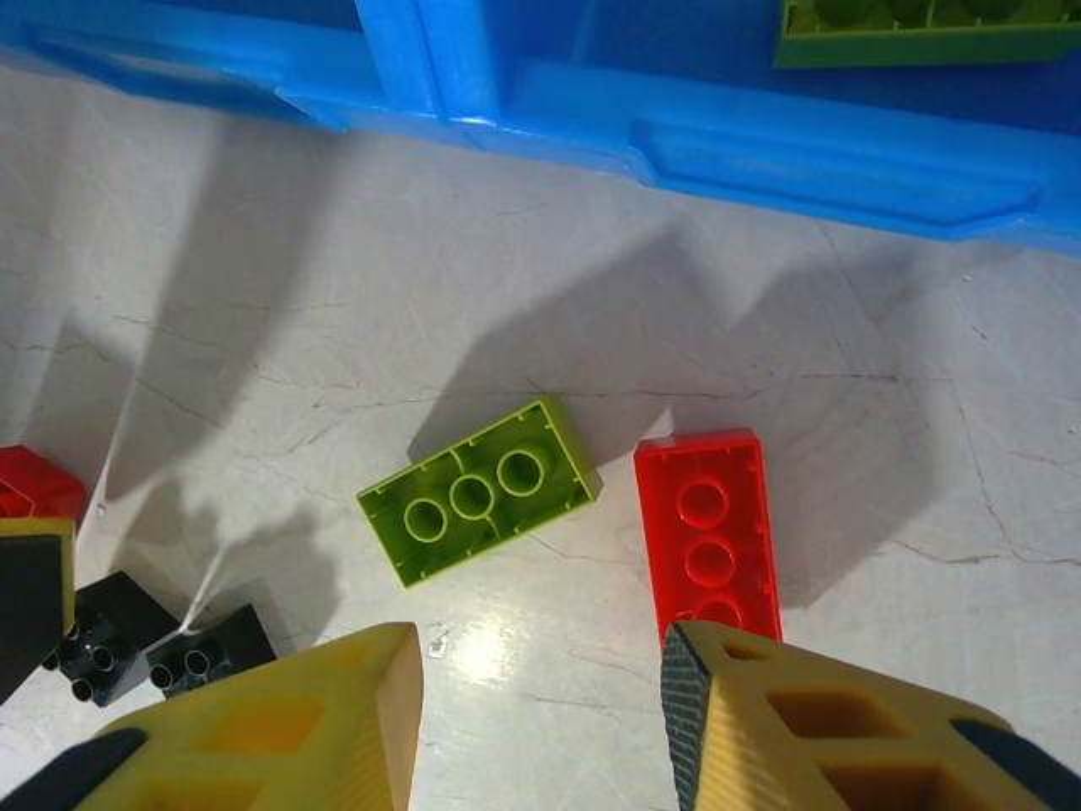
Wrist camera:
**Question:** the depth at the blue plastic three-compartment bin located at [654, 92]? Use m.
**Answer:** Depth: 0.130 m.

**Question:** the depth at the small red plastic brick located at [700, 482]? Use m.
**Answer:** Depth: 0.171 m.

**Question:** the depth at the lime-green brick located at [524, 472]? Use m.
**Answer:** Depth: 0.189 m.

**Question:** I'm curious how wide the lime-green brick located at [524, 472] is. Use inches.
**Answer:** I'd estimate 1.2 in.

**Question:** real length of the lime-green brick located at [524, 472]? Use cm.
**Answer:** That's around 6.5 cm.

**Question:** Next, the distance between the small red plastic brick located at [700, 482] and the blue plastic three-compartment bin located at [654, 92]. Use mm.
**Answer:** Roughly 93 mm in a straight line.

